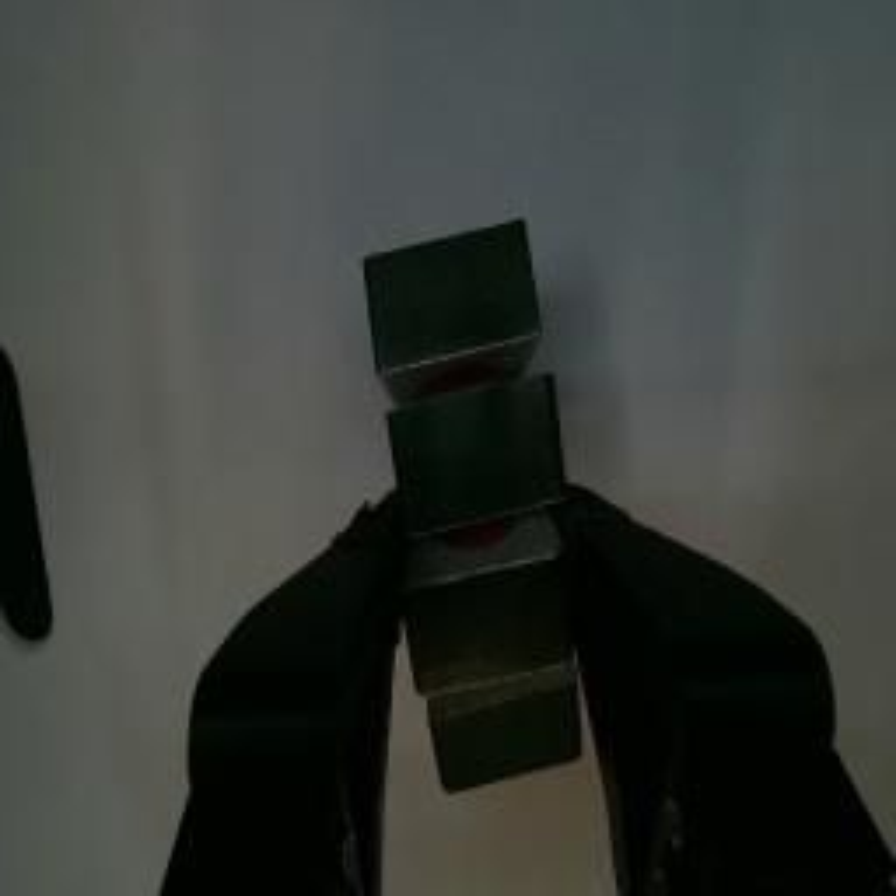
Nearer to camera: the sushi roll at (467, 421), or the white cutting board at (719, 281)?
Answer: the sushi roll
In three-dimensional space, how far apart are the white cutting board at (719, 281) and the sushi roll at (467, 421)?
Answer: 89mm
